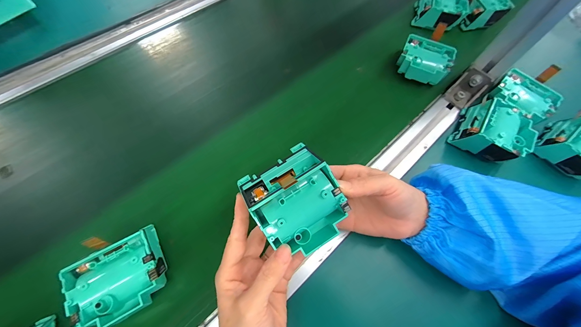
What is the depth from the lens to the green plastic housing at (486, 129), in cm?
33.3
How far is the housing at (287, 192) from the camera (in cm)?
22.5
